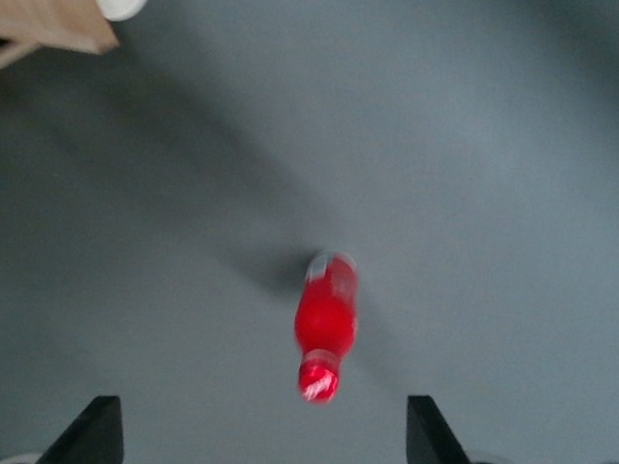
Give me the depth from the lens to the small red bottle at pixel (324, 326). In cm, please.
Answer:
~37.4 centimeters.
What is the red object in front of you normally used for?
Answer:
It is a bottle, normally used for holding liquid.
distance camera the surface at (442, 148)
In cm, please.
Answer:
~45.5 centimeters.
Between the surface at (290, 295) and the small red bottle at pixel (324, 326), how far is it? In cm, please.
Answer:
~14.6 centimeters.
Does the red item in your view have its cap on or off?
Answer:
Its cap is on.
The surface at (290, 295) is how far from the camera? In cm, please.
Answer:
~51.6 centimeters.
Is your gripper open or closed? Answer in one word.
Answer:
Open
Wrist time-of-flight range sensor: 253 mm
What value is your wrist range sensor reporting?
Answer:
My wrist range sensor is reporting 253 mm.
